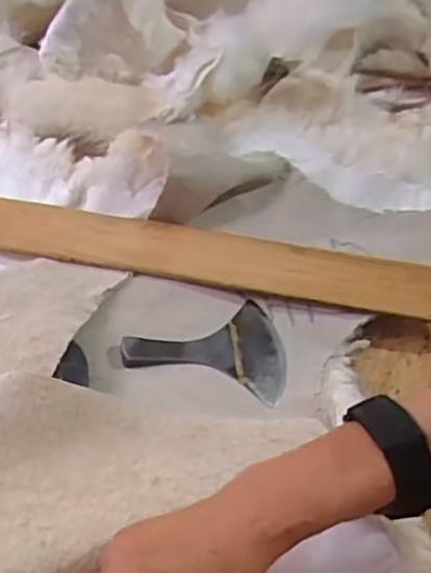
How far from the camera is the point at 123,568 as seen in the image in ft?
1.07

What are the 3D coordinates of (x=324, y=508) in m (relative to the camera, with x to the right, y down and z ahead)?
(0.056, 0.116, 0.340)

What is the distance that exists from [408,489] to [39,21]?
0.69 m

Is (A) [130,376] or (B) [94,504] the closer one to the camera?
(B) [94,504]

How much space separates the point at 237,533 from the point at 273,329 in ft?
0.82

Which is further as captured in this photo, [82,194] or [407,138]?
[407,138]

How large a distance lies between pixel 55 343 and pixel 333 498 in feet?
0.82

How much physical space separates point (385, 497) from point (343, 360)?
8.50 inches

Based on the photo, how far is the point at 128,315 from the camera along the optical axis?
1.801 feet

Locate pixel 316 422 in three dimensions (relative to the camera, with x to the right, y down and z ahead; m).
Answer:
(0.073, 0.102, 0.489)

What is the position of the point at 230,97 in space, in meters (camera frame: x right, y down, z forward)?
(0.010, -0.184, 0.706)

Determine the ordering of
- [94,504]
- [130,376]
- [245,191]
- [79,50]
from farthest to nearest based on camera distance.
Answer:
[79,50] > [245,191] > [130,376] > [94,504]

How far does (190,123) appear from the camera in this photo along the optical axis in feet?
2.22

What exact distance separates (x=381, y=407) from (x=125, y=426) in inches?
7.30

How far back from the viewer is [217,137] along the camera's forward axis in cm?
68.2

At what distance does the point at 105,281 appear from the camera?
1.863ft

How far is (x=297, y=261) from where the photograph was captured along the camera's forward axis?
1.942ft

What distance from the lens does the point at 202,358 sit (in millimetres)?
530

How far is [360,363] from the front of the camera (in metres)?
0.57

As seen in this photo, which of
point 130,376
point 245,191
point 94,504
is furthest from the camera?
point 245,191

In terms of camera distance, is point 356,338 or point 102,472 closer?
point 102,472

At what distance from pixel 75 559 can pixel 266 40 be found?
0.57 m

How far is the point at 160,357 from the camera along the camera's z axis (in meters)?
0.52
